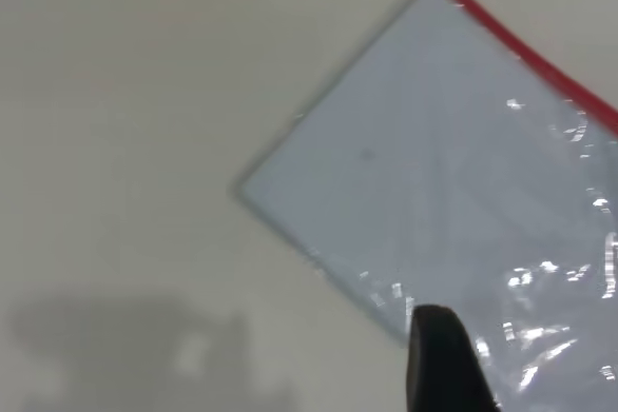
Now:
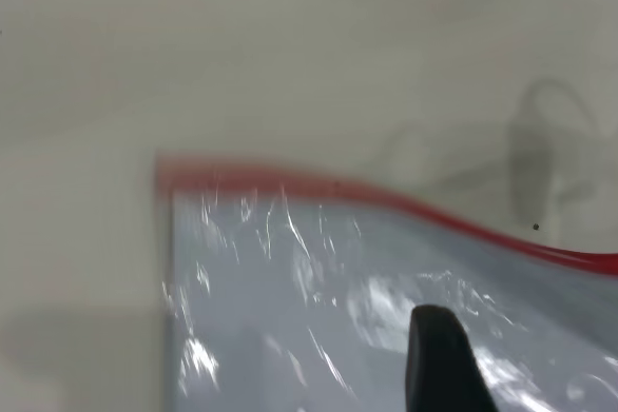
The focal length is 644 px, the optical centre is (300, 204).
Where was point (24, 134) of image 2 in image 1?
[230, 83]
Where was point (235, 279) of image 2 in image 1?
[371, 245]
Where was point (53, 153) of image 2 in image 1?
[249, 104]
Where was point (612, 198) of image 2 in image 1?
out of view
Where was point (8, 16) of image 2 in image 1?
out of view
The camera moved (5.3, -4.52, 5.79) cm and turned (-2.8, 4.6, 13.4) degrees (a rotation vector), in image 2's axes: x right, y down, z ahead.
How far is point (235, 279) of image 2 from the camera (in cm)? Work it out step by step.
Match in image 1: (371, 245)
Lens distortion: small
Without the rotation = (371, 245) rotated by (2.8, -4.6, -13.4) degrees = (323, 202)
Shift in x = 323 - 235 = 88 px
Pixels from centre = 323 - 300 = 23 px
Depth = (focal length * move right - pixels from centre * move ahead) / shift = (644 * 5.3 - 23 * 5.79) / 88 = (3413.2 - 133.17) / 88 = 3280.03 / 88 = 37.3 cm
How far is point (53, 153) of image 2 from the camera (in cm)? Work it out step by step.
Match in image 1: (249, 104)
Lens distortion: small
Without the rotation = (249, 104) rotated by (2.8, -4.6, -13.4) degrees = (170, 91)
Shift in x = 170 - 53 = 117 px
Pixels from centre = 170 - 300 = -130 px
Depth = (focal length * move right - pixels from centre * move ahead) / shift = (644 * 5.3 - (-130) * 5.79) / 117 = (3413.2 - (-752.7)) / 117 = 4165.9 / 117 = 35.6 cm
